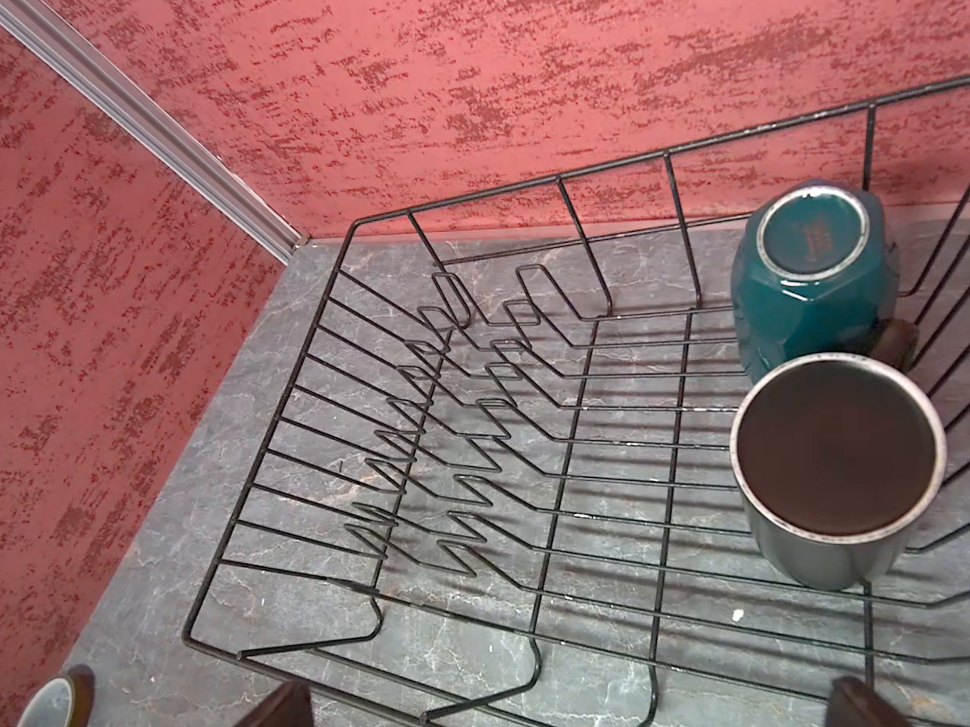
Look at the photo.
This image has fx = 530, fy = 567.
[request] If the teal cup were knocked straight sideways toward the farther of the photo's left and right edges, which edge would it head for, right or left? Return JSON.
[reply] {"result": "left"}
[request] Are both of these false from the camera's view: 'the teal cup is right of the gripper' and 'the gripper is left of the teal cup'? Return JSON.
[reply] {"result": "no"}
